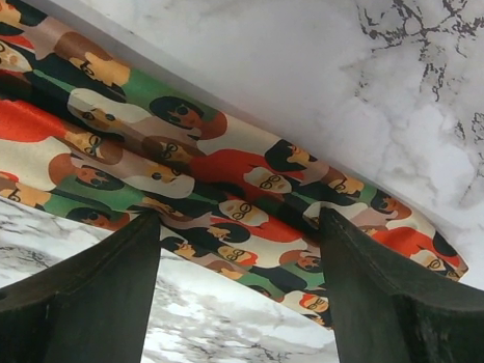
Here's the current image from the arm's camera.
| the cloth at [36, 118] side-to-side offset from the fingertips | Left: 5.2 cm |
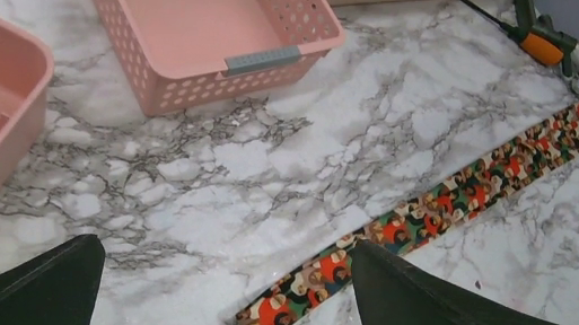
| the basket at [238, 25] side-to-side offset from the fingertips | Right: 0.8 cm |
